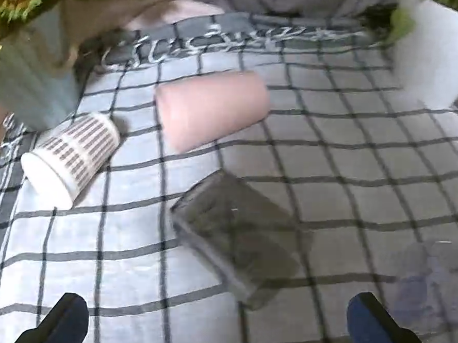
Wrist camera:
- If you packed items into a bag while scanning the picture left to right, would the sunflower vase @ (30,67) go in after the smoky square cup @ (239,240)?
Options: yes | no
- no
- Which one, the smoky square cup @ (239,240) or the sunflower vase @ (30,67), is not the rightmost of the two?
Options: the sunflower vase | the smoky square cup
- the sunflower vase
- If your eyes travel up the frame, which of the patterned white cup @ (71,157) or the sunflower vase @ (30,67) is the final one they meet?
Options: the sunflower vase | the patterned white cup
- the sunflower vase
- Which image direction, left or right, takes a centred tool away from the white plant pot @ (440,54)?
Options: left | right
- left
